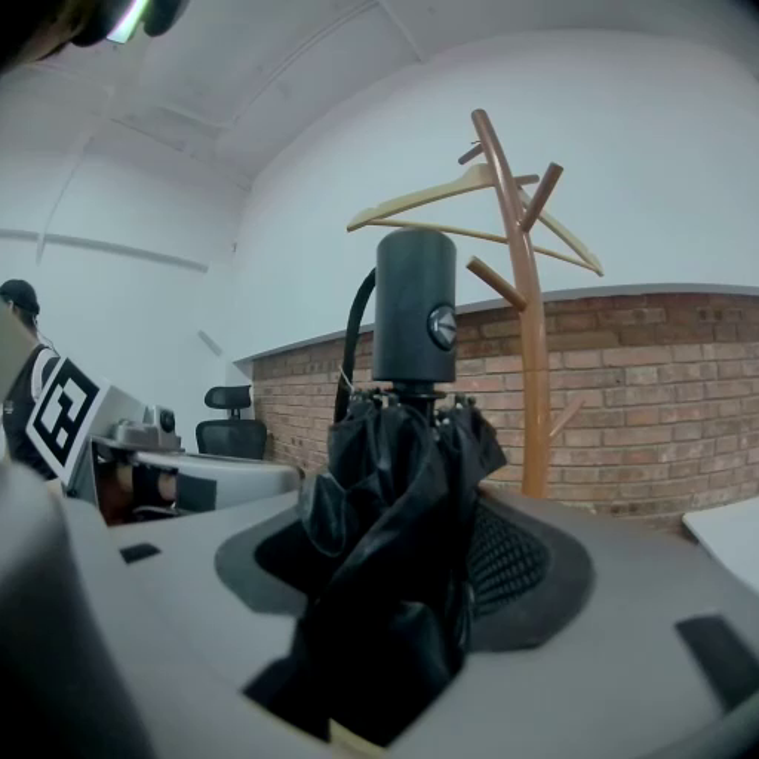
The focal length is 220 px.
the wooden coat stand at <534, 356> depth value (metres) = 0.246
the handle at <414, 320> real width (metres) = 0.036
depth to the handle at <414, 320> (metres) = 0.093
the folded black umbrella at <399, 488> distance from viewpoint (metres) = 0.076
